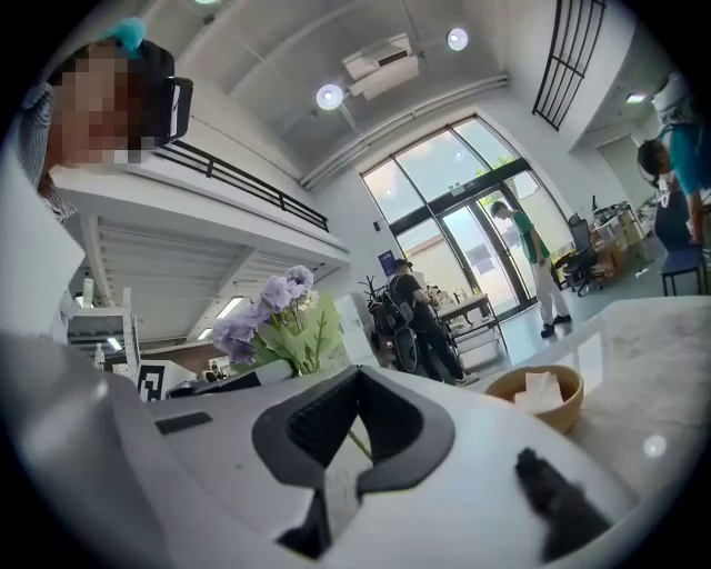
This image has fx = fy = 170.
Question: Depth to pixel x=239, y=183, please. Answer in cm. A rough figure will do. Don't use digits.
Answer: Two hundred sixteen centimetres

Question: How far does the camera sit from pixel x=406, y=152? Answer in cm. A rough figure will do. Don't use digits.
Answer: Three hundred seventy centimetres

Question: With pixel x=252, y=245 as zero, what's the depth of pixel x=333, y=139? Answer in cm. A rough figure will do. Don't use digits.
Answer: Two hundred seven centimetres

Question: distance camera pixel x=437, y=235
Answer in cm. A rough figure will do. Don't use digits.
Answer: Three hundred thirty centimetres

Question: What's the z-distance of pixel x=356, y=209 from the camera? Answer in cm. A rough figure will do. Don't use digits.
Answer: Three hundred seventy-nine centimetres

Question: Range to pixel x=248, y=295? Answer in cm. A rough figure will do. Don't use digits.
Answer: Three hundred sixty-seven centimetres

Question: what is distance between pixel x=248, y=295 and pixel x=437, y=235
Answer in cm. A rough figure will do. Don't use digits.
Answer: Four hundred fifty-seven centimetres

